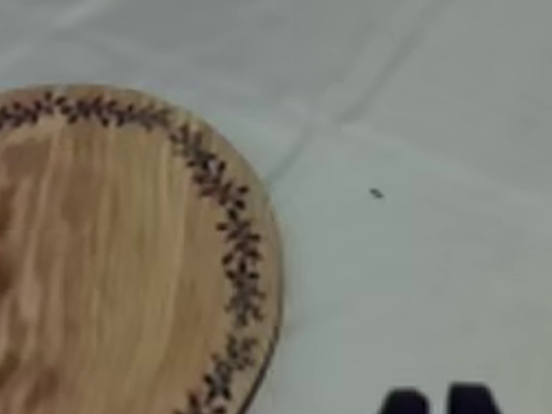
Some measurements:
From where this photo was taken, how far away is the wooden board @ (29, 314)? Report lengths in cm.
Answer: 44.4 cm
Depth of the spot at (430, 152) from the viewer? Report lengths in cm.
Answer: 49.8 cm
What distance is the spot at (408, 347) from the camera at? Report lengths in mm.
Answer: 420 mm
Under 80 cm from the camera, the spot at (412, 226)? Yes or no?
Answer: yes
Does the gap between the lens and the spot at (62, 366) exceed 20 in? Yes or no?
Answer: no
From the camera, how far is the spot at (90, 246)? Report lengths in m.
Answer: 0.468 m
